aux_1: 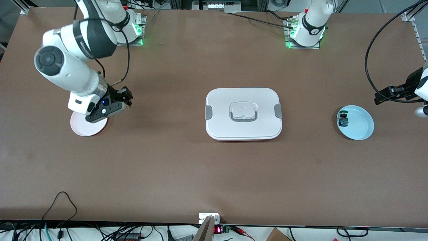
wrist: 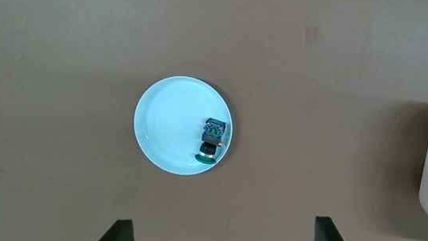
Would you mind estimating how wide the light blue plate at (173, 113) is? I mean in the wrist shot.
7.3 inches
